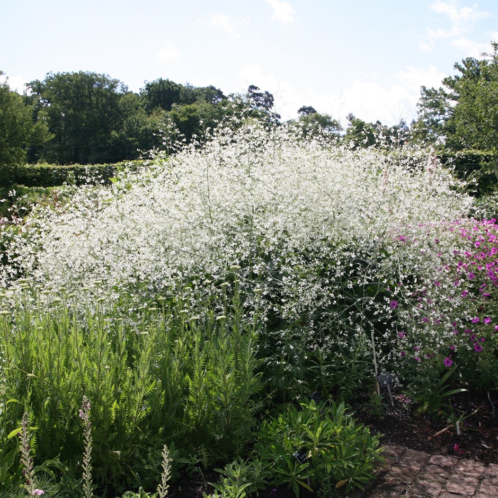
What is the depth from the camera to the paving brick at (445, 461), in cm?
291.5
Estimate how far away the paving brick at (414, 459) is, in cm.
292.2
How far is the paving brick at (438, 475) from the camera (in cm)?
275.0
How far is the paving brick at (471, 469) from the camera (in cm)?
284.6
